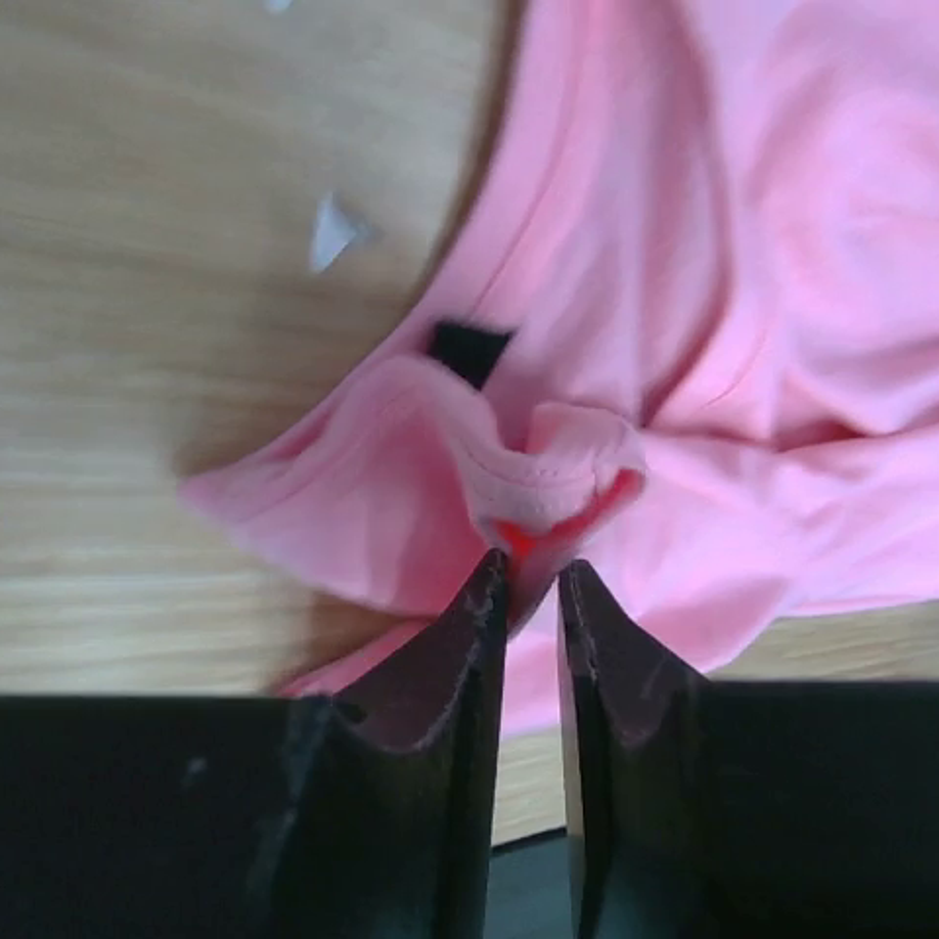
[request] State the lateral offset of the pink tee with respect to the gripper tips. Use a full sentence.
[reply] For the fingers to line up with the pink tee, the hand should shift 7.8 cm right.
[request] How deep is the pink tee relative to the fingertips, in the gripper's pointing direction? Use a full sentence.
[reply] In the pointing direction, the distance still to close between the jaws and the pink tee is 9.6 cm.
